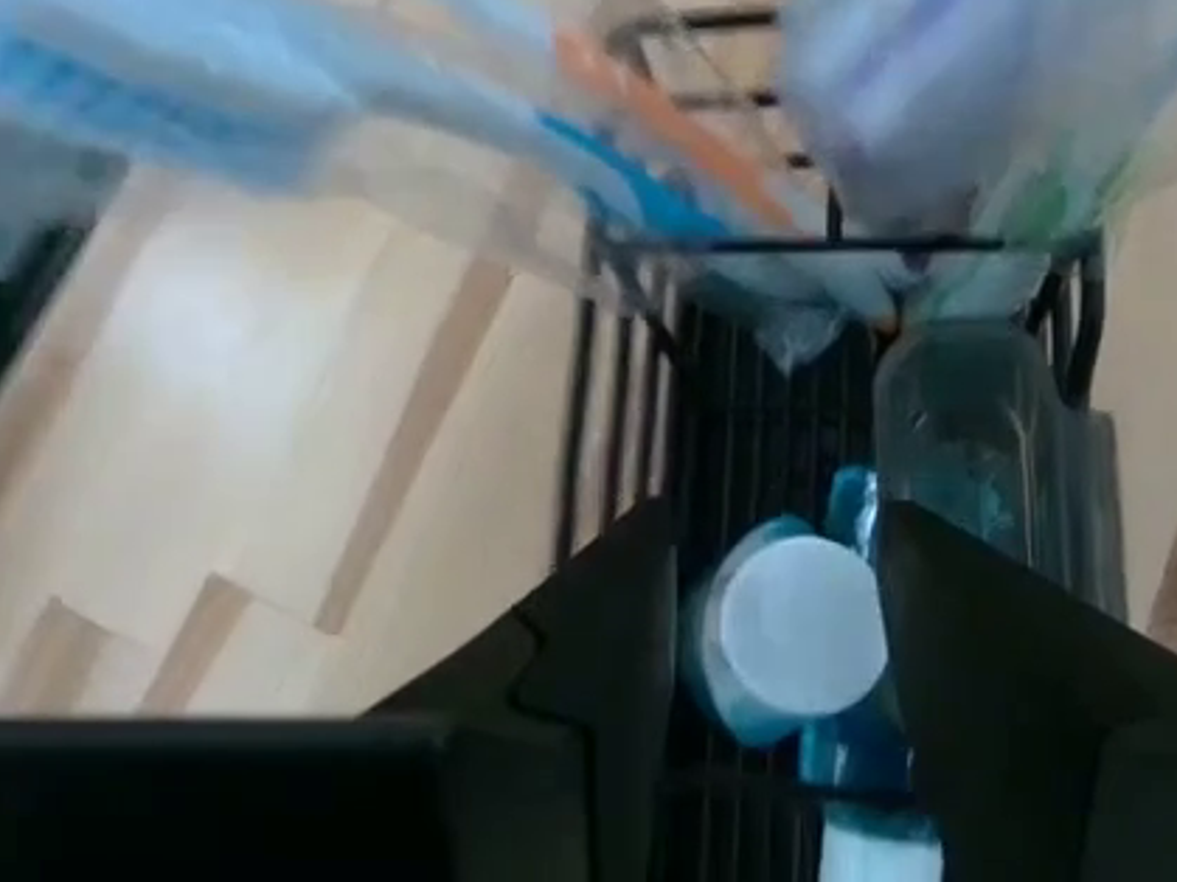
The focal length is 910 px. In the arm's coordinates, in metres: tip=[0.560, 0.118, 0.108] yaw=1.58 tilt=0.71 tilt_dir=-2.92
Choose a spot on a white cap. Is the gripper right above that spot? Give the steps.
White cap: pixel (799, 624)
Spot straight below the gripper: (786, 545)
Error right in the image ≈ 0.002 m
Error up in the image ≈ -0.010 m
Image right, in the arm's axes = (cos(yaw), sin(yaw)) = (cos(1.58), sin(1.58)) = (-0.009, 1.000)
Image up, in the arm's axes = (-sin(yaw), cos(yaw)) = (-1.000, -0.009)
Move = error right × image right + error up × image up = 0.002 × (-0.009, 1.000) + (-0.010) × (-1.000, -0.009) = (0.010, 0.002) m
Goal = tip + move = (0.560, 0.118) + (0.010, 0.002) = (0.570, 0.120) m
Length of the move = √(0.010² + 0.002²) = 0.010 m
Lined up (within 0.02 m)? 0.010 < 0.02, so yes
